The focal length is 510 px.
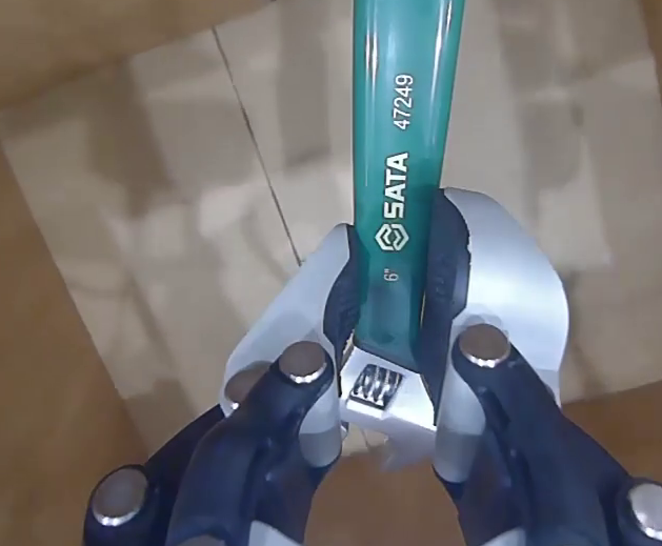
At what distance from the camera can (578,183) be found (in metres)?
0.494

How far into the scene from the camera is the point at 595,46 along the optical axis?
17.83 inches

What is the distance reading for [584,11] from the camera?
44.6cm

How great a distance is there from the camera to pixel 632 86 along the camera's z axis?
45.8cm
